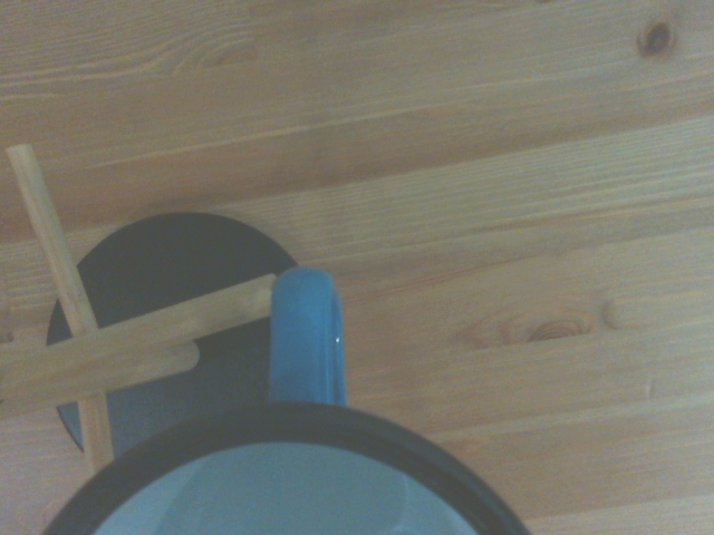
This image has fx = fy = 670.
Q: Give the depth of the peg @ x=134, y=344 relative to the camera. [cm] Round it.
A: 17
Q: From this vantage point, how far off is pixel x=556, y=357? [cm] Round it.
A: 37
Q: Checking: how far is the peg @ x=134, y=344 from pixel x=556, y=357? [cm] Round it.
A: 26
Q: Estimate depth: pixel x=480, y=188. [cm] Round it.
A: 38
